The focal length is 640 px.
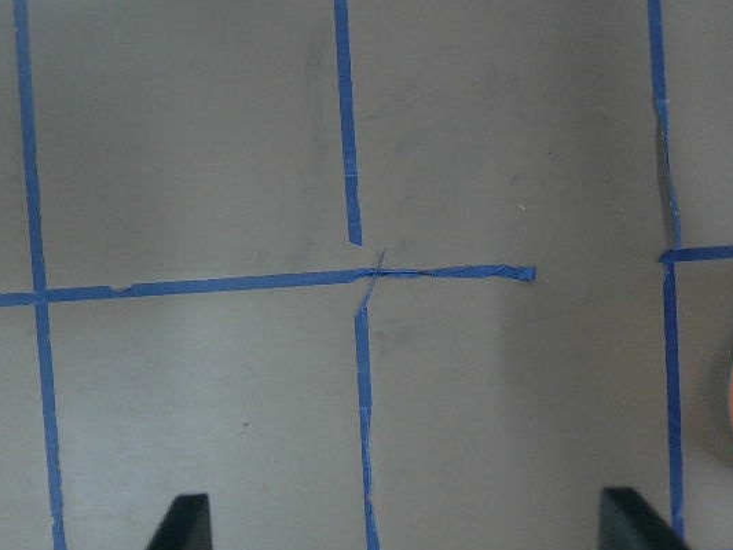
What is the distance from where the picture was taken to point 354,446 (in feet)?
1.610

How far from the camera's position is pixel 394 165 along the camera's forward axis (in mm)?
486

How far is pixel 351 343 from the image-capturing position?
489 mm

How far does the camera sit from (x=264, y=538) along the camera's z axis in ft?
1.613

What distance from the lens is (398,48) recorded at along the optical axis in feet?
1.586

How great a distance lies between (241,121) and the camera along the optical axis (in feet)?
1.584

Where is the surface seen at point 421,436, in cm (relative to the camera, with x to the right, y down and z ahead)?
(4.2, 12.4, 49.1)

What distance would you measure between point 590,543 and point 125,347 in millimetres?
389

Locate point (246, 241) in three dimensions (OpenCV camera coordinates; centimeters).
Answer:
(-9.1, -2.6, 48.5)

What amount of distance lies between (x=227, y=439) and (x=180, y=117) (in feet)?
0.816

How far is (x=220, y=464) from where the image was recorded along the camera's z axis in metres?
0.490

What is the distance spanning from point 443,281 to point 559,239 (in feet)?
0.306

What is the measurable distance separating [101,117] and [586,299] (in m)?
0.395

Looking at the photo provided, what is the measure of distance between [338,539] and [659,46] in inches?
17.68

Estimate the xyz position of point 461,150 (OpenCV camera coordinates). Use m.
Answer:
(0.072, -0.094, 0.486)

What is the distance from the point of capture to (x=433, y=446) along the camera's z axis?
492mm

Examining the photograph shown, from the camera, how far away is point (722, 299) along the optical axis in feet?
1.615

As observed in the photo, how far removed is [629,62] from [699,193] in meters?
0.112
